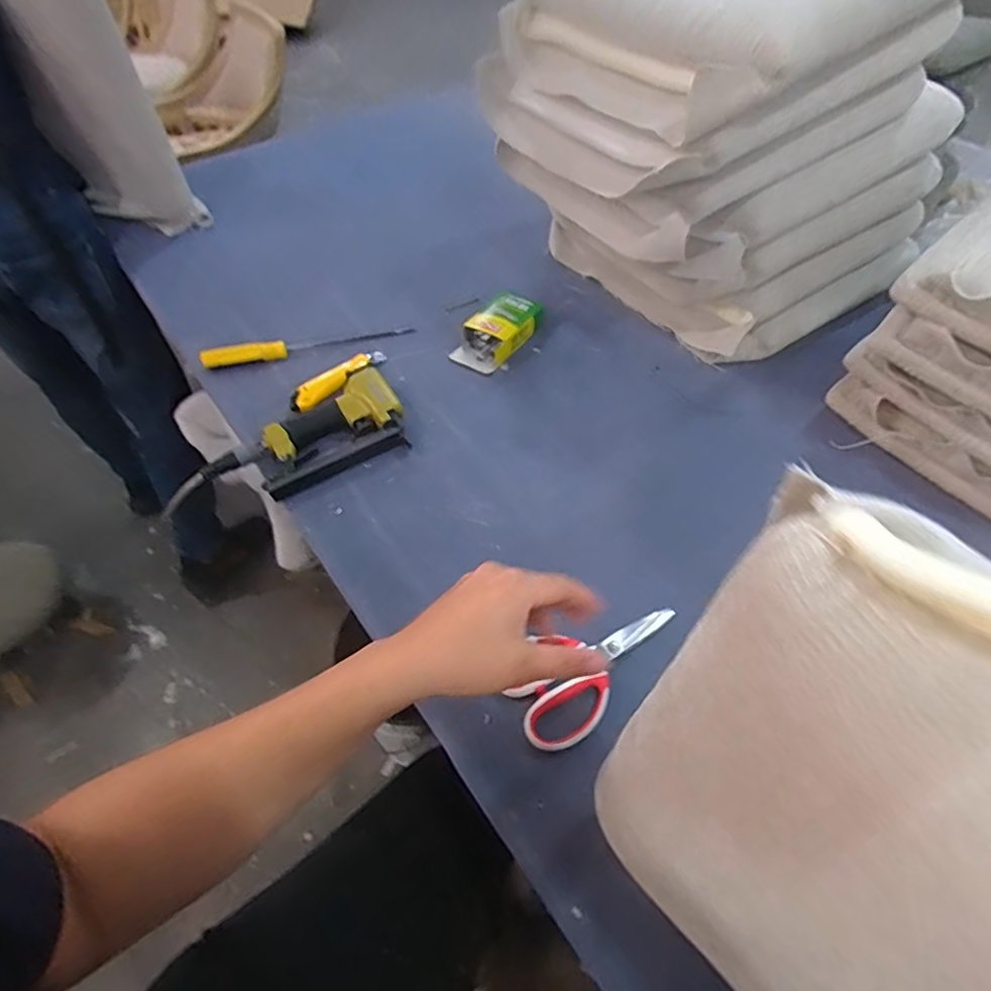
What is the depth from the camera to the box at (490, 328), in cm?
89.2
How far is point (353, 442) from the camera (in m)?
0.752
